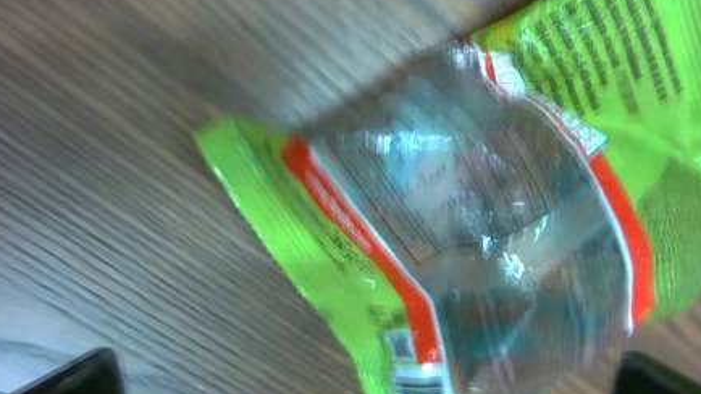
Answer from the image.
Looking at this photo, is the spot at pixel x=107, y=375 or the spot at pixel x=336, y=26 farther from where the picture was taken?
spot at pixel x=336, y=26
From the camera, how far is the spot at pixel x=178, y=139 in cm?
16.7
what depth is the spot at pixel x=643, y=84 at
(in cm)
16.4
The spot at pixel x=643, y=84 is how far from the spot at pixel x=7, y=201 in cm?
20.1
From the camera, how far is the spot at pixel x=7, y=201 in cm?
16.0
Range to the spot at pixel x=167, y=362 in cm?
17.6
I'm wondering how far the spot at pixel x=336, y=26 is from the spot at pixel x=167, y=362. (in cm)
12.5
